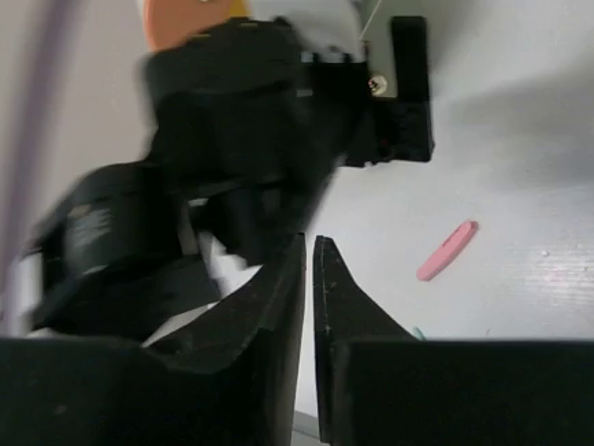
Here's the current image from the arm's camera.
(1) the depth at point [67, 216]?
A: 0.523 m
B: 0.269 m
C: 1.017 m
Solution: B
(2) Looking at this photo, what's the depth of point [507, 82]?
A: 0.735 m
B: 0.443 m
C: 0.161 m
D: 0.267 m
Solution: B
(3) Which lies at the greater depth: point [319, 268] or point [70, 56]?
A: point [70, 56]
B: point [319, 268]
Solution: A
(4) what depth is point [379, 248] at
A: 2.177 m
B: 0.562 m
C: 0.285 m
D: 1.106 m
Solution: B
(5) Does point [117, 323] fall at a range of less than 0.19 m from the camera?
A: Yes
B: No
Solution: B
